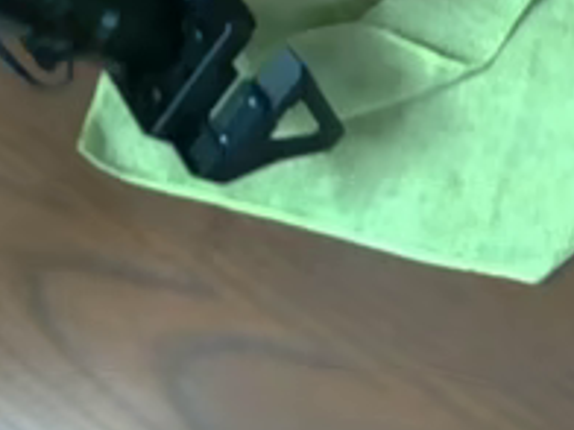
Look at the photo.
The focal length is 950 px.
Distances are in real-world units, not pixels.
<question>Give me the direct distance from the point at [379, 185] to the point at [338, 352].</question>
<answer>9.4 centimetres</answer>
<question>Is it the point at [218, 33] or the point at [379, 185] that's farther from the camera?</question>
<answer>the point at [379, 185]</answer>
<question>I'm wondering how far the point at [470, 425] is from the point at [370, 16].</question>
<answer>23.4 centimetres</answer>
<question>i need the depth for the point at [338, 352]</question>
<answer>49.5 centimetres</answer>
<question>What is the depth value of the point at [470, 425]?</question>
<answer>47.5 centimetres</answer>
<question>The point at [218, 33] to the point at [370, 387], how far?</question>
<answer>20.1 centimetres</answer>
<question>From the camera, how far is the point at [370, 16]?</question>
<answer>54.4 centimetres</answer>
